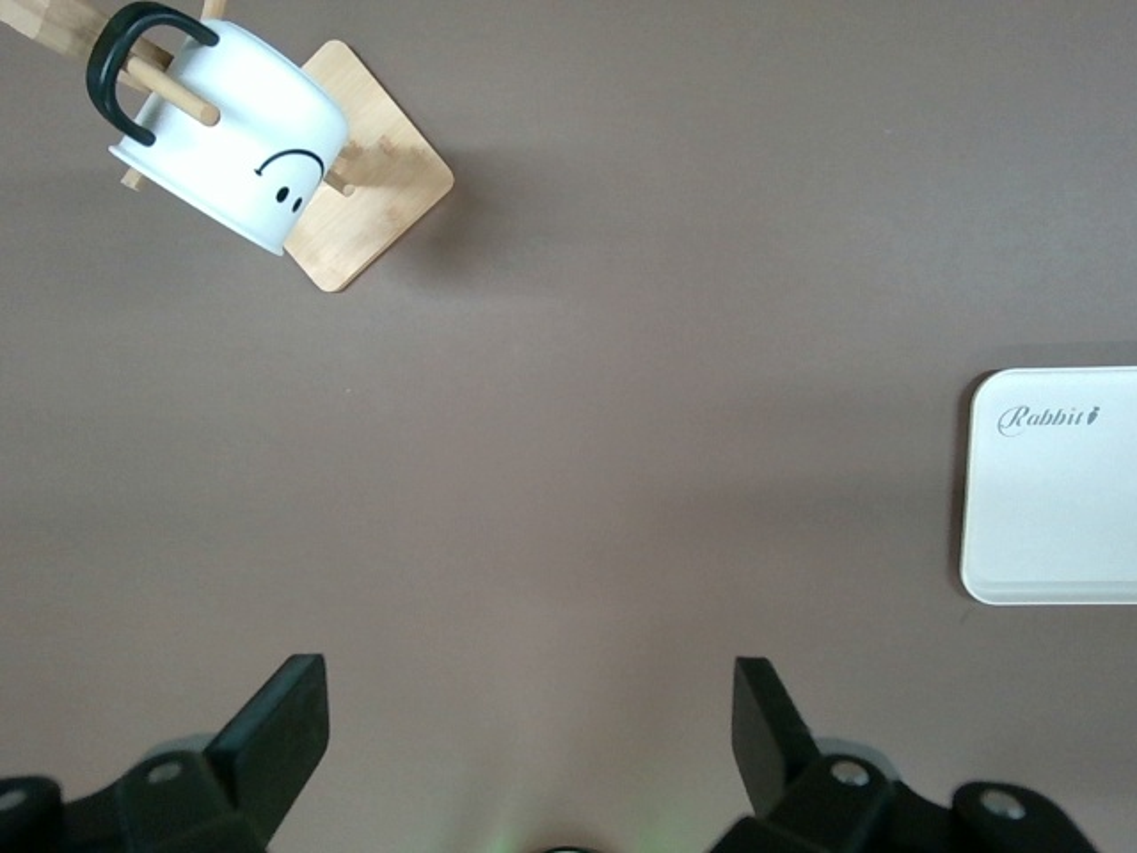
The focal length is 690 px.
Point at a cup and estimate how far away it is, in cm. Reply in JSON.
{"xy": [251, 169], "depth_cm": 34.7}
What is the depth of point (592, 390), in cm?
64.1
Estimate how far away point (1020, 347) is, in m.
0.611
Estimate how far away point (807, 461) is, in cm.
63.9
